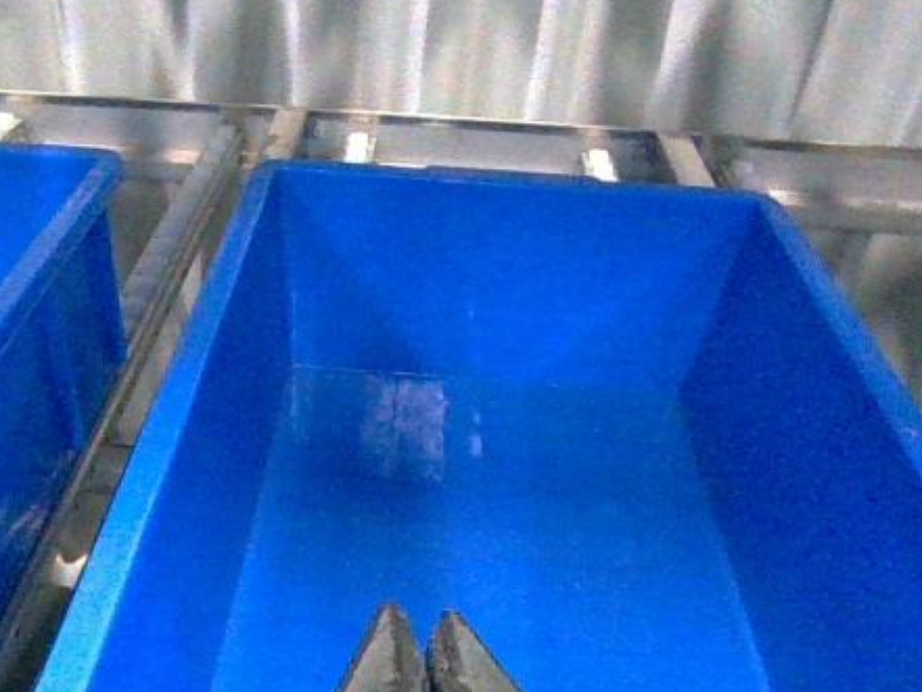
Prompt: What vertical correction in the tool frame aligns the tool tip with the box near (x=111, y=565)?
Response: 5.3 in down

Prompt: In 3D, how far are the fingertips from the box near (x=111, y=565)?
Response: 9.9 in

